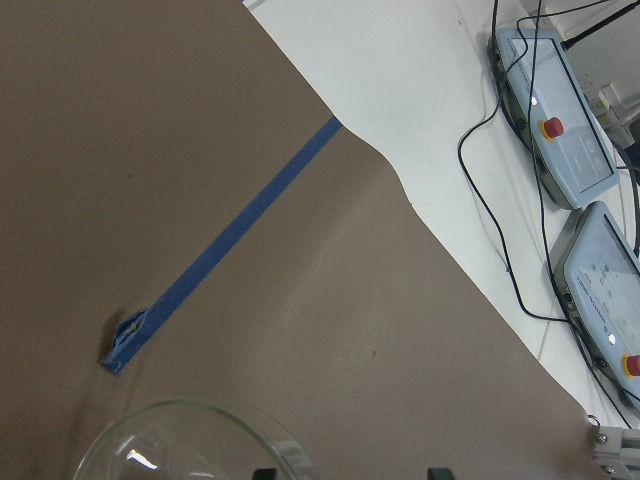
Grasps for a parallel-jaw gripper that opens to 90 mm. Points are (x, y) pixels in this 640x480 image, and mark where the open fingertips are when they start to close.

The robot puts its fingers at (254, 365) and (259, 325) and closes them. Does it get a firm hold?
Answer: No

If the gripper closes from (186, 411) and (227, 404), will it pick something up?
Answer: No

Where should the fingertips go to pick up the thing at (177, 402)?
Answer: [[203, 430], [211, 385]]

